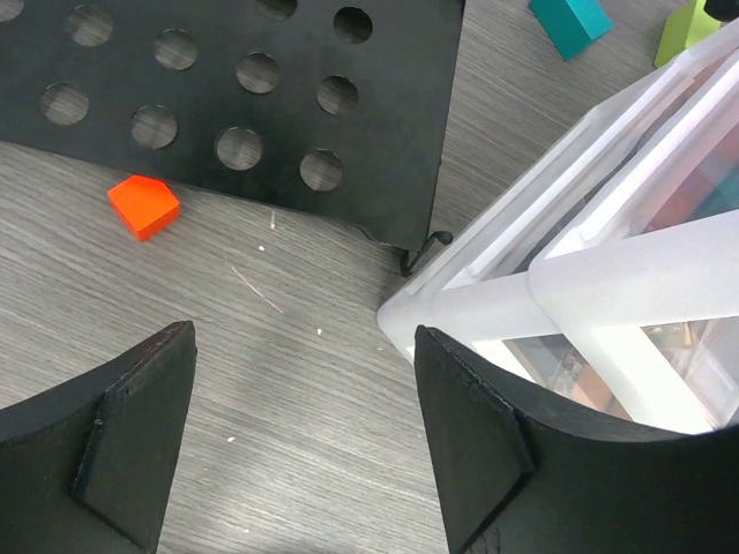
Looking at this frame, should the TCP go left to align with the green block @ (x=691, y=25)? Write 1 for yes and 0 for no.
0
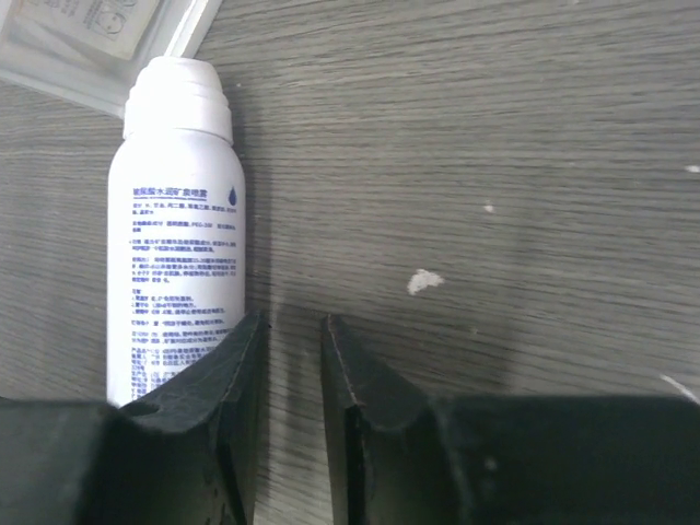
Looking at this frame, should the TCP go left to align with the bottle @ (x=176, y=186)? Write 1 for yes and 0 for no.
1
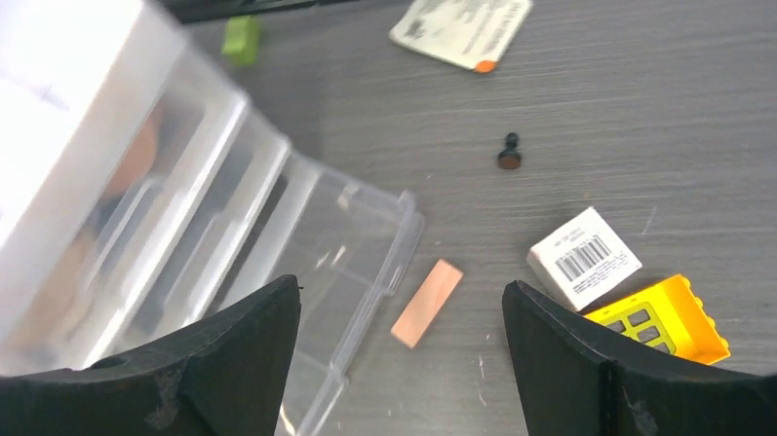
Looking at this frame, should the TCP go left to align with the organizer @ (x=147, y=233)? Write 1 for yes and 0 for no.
1
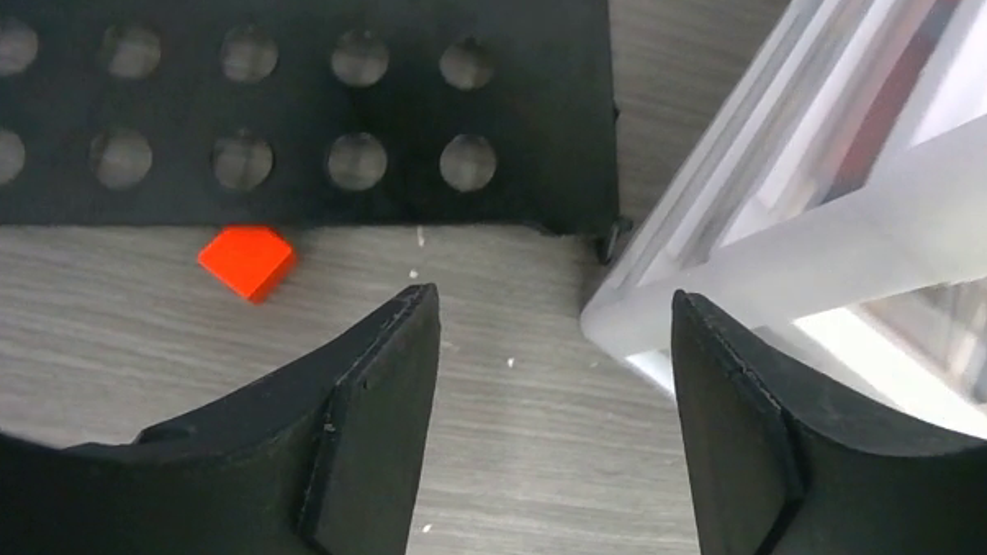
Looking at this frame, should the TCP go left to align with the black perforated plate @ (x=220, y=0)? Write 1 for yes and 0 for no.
1
